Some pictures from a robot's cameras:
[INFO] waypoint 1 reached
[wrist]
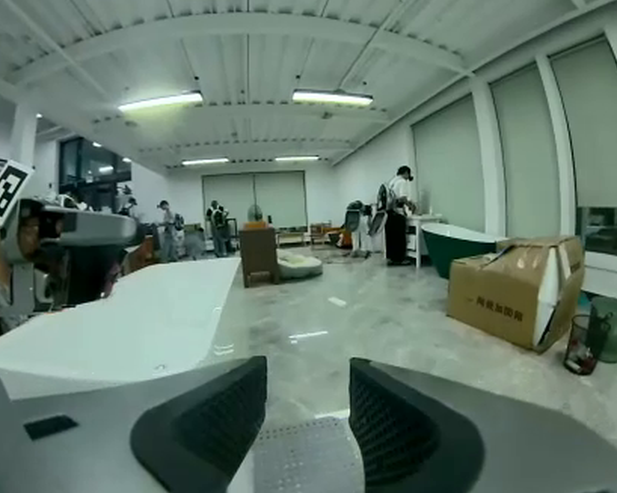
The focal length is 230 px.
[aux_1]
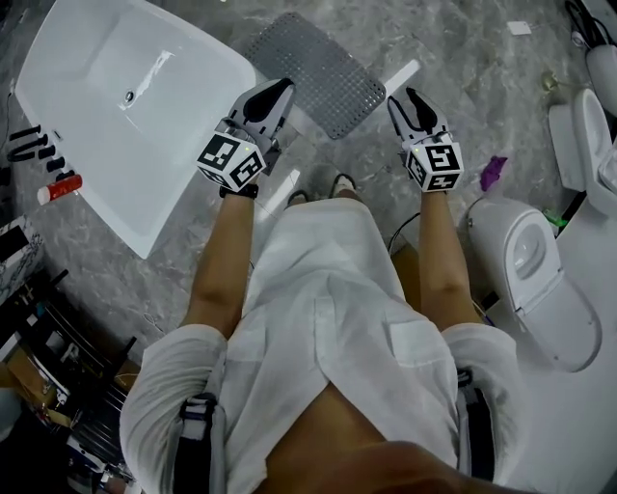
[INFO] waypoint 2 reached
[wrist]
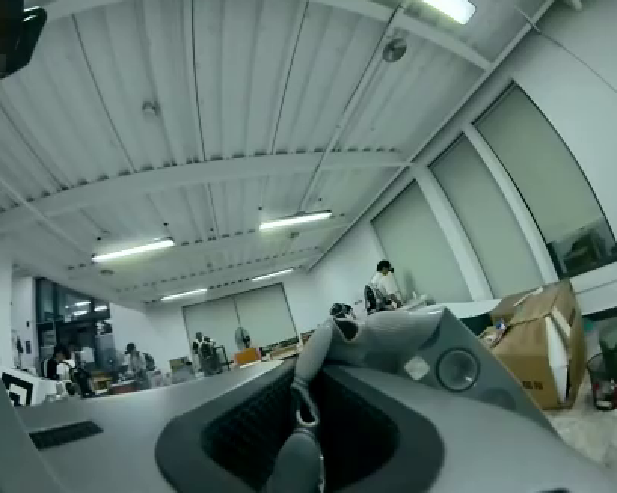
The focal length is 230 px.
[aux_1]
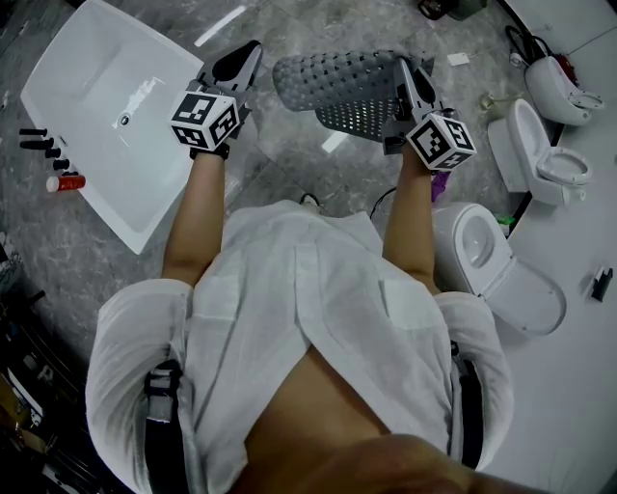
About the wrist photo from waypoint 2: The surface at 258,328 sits 5.51 m from the camera.
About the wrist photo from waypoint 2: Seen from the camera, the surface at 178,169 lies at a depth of 2.07 m.
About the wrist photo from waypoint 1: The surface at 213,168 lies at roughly 5.33 m from the camera.
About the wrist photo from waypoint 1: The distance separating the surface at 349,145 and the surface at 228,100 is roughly 3.09 m.
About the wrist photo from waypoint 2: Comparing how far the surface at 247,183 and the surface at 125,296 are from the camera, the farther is the surface at 125,296.
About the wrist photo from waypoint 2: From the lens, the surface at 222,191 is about 2.70 m away.
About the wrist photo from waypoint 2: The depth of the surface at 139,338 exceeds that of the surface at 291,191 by 1.49 m.
